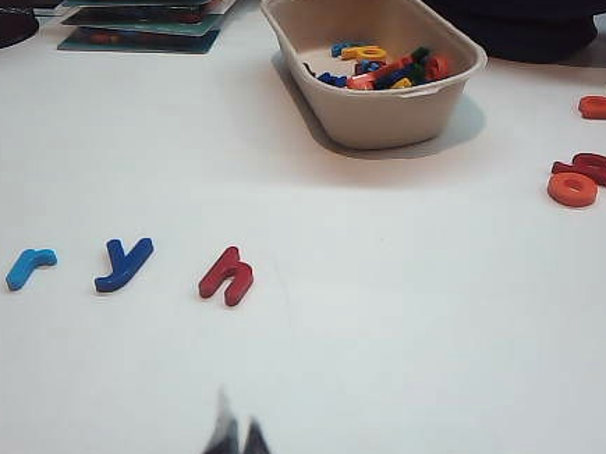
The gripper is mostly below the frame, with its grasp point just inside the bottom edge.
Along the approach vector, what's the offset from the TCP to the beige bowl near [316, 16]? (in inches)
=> Approx. 17.2 in.
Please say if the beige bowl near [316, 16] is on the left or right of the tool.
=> Right.
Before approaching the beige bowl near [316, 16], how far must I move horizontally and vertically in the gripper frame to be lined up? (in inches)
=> 0.5 in to the right / 2.4 in down.
